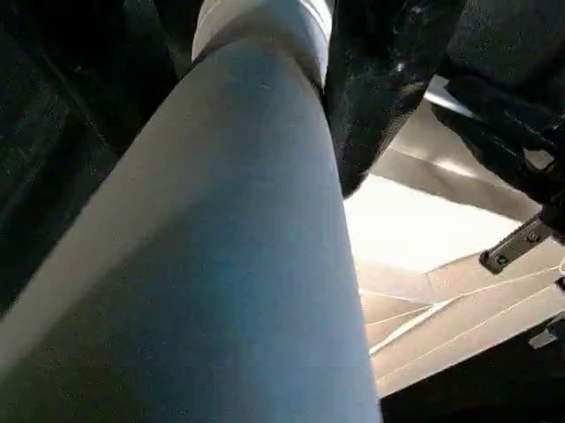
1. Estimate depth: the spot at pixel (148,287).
~39 millimeters
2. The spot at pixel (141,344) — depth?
~35 millimeters
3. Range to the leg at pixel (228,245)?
~44 millimeters
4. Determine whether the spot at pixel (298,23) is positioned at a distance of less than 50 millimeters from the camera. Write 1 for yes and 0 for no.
0
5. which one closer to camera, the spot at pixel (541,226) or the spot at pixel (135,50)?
The spot at pixel (135,50)
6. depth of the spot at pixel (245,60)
~80 millimeters
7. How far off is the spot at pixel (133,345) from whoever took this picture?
~35 millimeters
